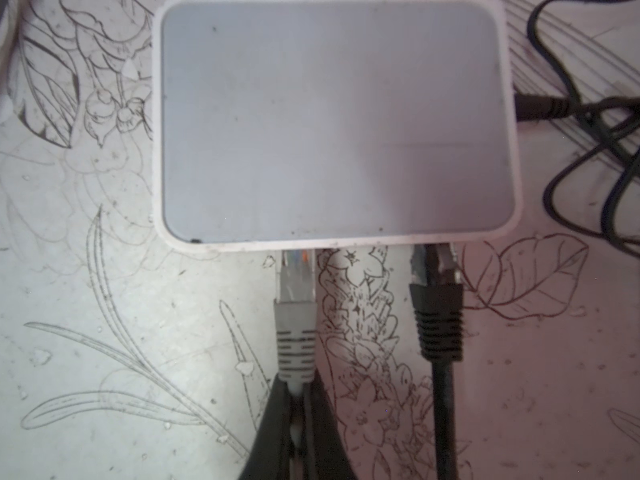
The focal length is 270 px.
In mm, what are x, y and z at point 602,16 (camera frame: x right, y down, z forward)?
(106, -80, 112)

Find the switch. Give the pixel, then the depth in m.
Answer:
[333, 124], 0.082 m

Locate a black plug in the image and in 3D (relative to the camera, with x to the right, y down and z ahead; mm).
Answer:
(437,291), at (35, 14, 86)

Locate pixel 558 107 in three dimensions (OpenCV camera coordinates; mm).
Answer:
(81, -43, 100)

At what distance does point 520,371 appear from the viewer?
10.7cm

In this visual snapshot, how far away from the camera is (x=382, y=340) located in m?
0.102

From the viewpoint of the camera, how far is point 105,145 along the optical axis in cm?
9.3

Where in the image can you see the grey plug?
(295, 286)

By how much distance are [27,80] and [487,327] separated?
192 millimetres

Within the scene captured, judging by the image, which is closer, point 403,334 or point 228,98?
point 228,98

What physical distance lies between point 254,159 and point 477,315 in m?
0.095

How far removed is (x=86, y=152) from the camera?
0.303 feet

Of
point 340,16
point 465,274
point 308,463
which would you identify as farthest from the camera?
point 465,274

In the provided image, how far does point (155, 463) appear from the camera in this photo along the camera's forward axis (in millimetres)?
94

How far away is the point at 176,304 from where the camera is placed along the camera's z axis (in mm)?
95

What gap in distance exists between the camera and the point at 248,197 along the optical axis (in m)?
0.078

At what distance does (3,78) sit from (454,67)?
16.1 centimetres

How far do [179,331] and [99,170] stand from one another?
0.064 m

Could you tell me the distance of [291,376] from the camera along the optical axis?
8.0 centimetres
